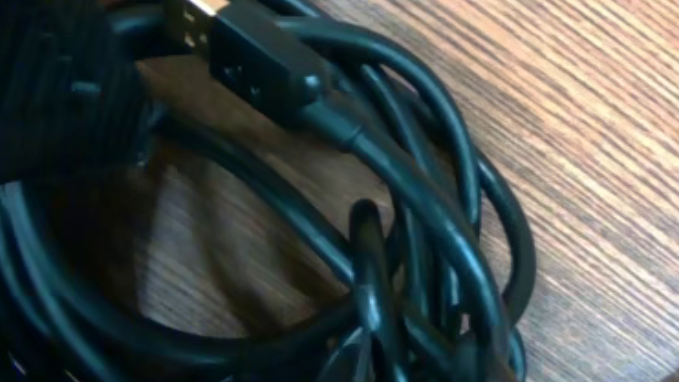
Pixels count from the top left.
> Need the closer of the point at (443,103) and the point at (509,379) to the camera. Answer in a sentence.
Of the point at (443,103) and the point at (509,379), the one in front from the camera's view is the point at (509,379).
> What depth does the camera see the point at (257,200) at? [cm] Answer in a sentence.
The point at (257,200) lies at roughly 14.7cm from the camera.
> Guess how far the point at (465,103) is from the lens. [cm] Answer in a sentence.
Relative to the camera, the point at (465,103) sits at a depth of 14.8cm.
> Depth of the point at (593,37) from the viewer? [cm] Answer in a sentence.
Measured from the camera, the point at (593,37) is 14.8cm away.
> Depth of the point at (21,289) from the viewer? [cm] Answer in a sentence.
Looking through the camera, the point at (21,289) is about 13.2cm away.
